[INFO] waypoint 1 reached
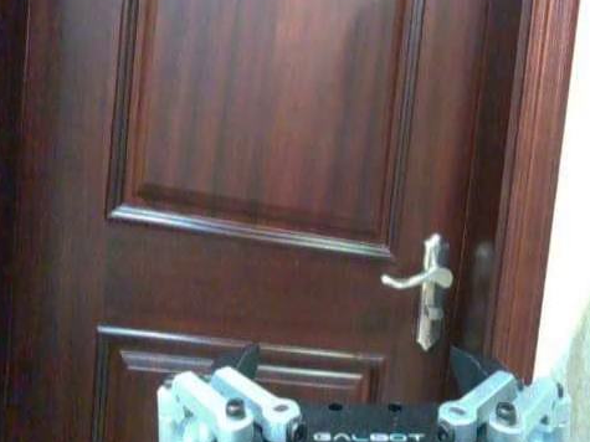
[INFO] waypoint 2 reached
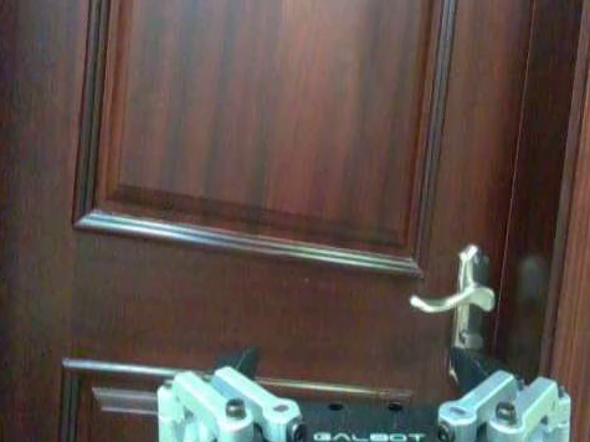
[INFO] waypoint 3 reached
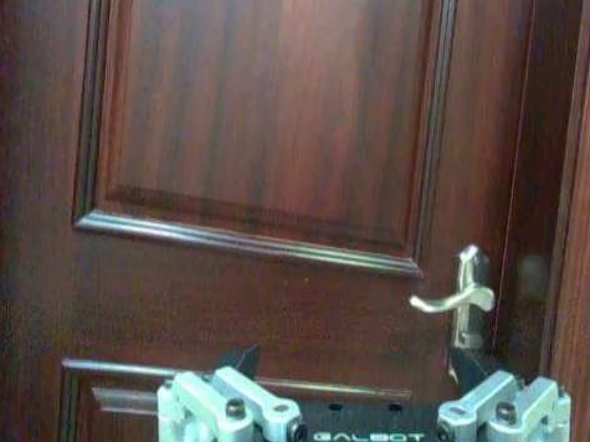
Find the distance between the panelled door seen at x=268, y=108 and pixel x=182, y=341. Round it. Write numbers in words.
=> Twenty-five centimetres
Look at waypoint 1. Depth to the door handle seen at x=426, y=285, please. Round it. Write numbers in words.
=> Sixty-five centimetres
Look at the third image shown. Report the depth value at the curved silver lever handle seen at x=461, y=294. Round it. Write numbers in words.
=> Fifty-one centimetres
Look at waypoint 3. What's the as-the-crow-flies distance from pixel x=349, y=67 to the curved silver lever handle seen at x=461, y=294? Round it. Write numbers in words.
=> Twenty-seven centimetres
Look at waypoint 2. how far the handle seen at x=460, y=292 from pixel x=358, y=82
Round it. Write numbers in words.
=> Twenty-five centimetres
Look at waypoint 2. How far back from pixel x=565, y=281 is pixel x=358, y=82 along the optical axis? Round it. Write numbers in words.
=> Nine centimetres
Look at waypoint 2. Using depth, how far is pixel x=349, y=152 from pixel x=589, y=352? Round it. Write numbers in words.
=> Thirty-four centimetres
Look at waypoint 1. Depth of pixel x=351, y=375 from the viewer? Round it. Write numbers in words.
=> Sixty-seven centimetres
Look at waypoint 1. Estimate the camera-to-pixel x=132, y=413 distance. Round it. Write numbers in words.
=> Sixty-five centimetres
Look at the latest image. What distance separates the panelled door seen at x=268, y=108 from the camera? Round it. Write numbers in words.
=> Fifty-three centimetres
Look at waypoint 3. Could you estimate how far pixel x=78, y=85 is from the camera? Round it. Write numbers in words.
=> Fifty-one centimetres
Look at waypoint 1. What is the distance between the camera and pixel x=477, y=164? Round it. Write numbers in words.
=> Sixty-four centimetres
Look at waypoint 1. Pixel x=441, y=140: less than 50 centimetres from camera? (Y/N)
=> N
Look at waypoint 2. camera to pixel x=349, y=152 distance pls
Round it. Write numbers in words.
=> Fifty-four centimetres
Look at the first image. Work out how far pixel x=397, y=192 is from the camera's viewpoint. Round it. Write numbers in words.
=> Sixty-seven centimetres
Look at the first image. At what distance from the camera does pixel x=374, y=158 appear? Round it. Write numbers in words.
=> Sixty-six centimetres
